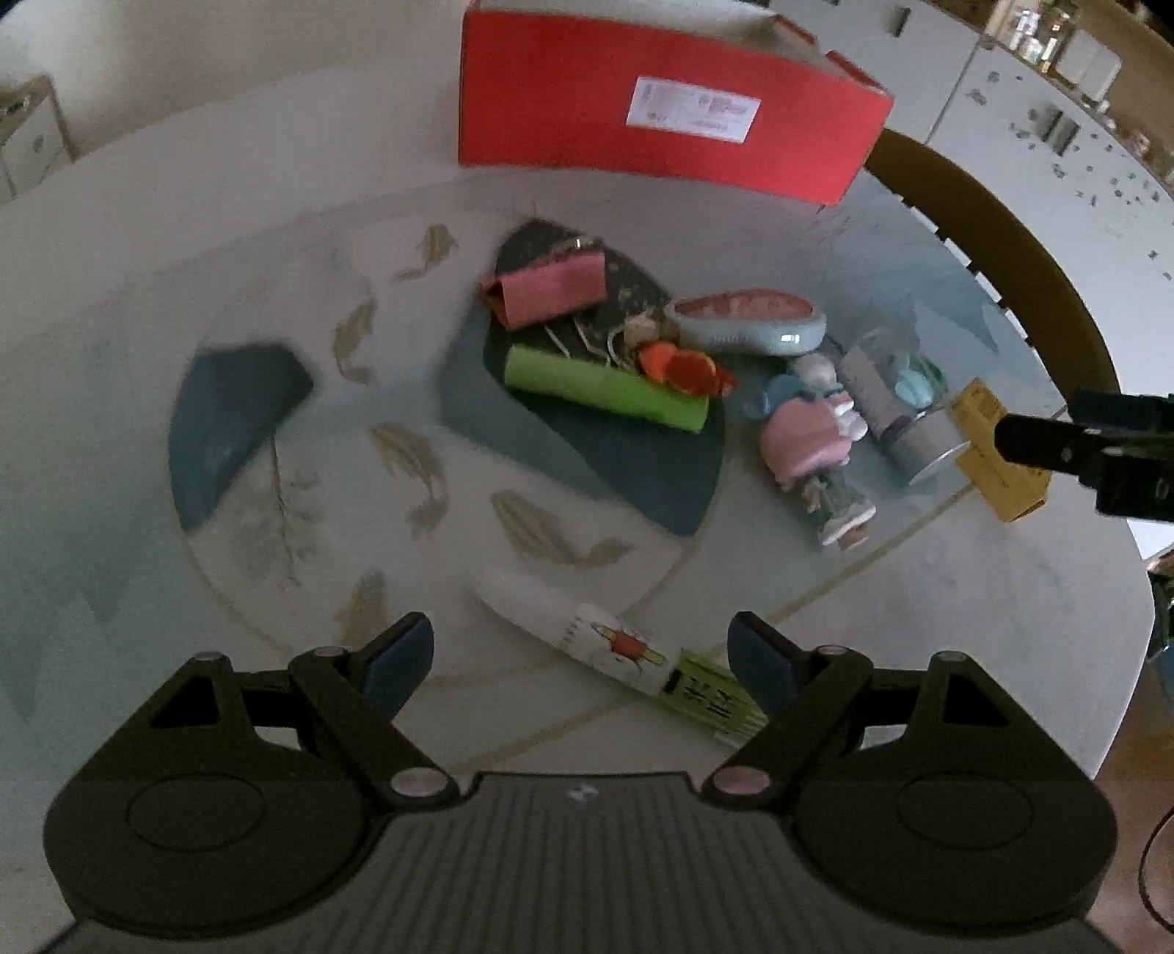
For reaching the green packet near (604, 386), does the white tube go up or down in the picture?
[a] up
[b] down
[a]
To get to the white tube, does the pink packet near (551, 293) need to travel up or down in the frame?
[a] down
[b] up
[a]
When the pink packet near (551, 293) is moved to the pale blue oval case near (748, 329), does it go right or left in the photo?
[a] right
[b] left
[a]
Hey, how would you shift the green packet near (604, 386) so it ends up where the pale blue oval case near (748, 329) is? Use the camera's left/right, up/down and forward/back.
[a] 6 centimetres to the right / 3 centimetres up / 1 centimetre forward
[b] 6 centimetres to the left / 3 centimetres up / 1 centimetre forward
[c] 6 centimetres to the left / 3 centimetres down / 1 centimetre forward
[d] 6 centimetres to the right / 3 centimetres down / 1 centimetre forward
[a]
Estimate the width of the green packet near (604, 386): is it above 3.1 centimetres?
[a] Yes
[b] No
[b]
